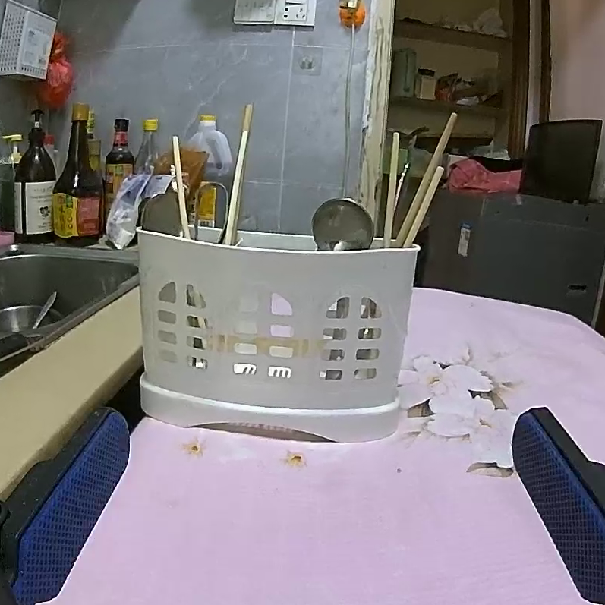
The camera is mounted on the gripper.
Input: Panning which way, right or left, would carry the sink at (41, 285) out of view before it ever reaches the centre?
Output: right
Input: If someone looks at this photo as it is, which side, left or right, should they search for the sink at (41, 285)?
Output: left
